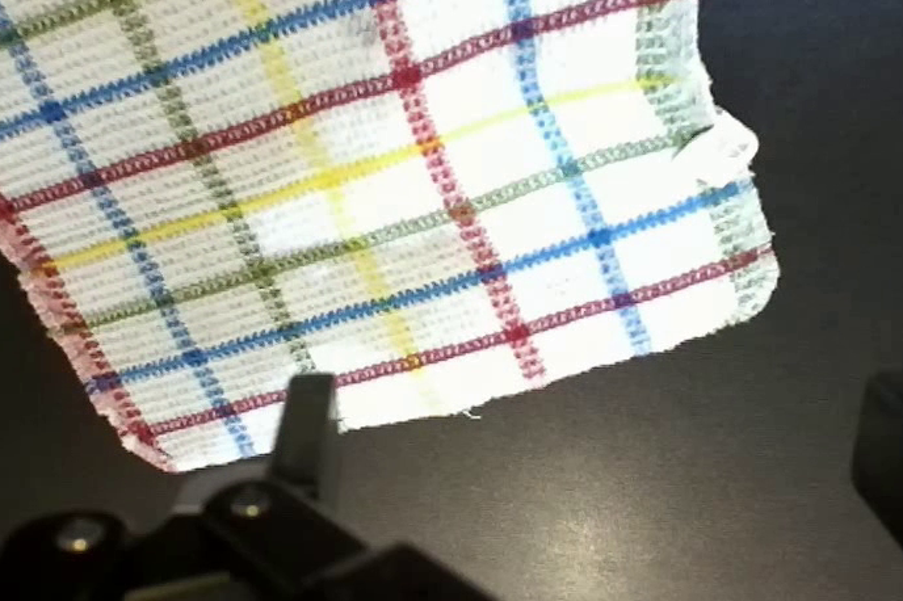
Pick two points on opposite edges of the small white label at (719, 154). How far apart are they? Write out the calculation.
Actual span ~ 2.4 cm
Opposite edges: (695, 178), (746, 128)
Apparent span = sqrt((746 - 695)**2 + (178 - 128)**2) = 71 px
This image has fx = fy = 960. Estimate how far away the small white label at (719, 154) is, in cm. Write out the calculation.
Depth = focal length * actual span / apparent span = 960 * 2.4 / 71 = 32.5 cm
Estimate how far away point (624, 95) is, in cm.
32.2
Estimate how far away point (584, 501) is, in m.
0.437
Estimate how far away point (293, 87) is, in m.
0.340
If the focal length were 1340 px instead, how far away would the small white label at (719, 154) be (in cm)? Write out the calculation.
Depth = focal length * actual span / apparent span = 1340 * 2.4 / 71 = 45.3 cm
